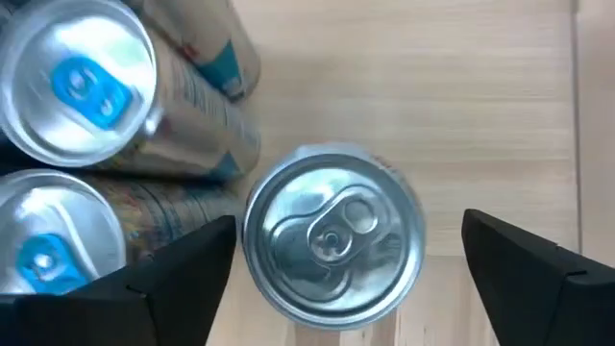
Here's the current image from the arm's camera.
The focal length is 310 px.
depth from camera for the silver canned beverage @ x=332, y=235 9.7 cm, roughly.
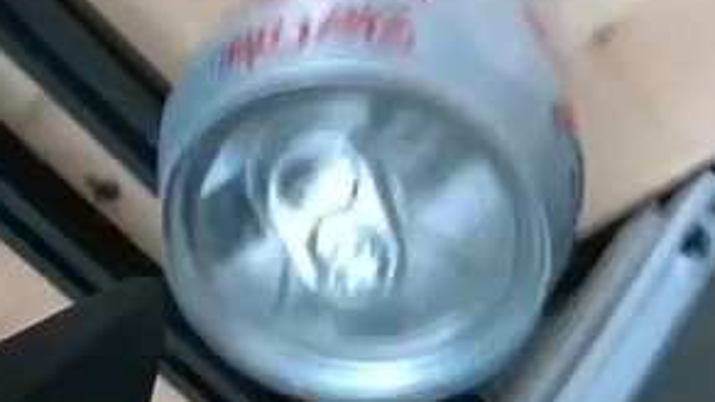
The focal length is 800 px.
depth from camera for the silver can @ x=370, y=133 10.9 cm, roughly.
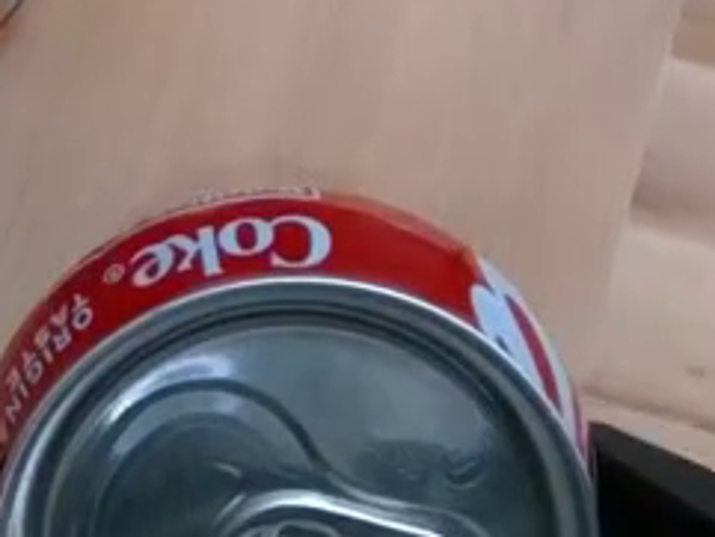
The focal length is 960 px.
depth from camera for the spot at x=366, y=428 8.8 cm, roughly.
